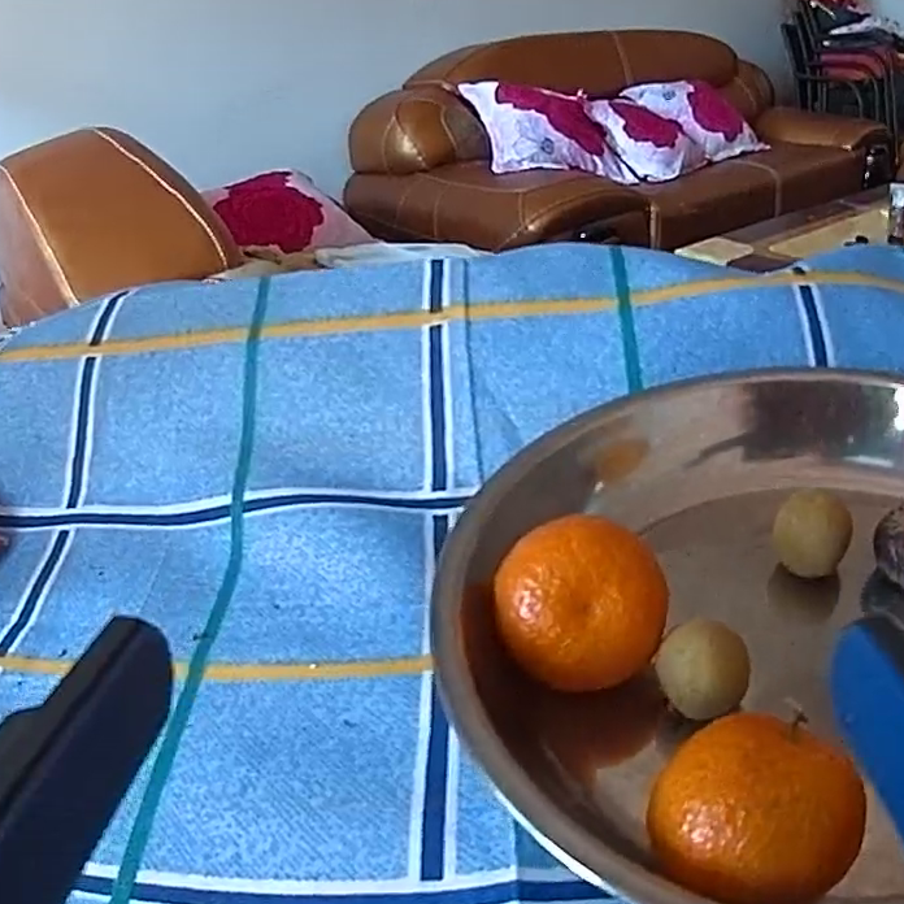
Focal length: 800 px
Input: Check whether the width of the small orange near x=582, y=591 is under 4in.
Output: Yes
Input: In three-dimensional space, how far apart are the steel bowl near x=698, y=463 and the small orange near x=582, y=591?
Output: About 4.1in
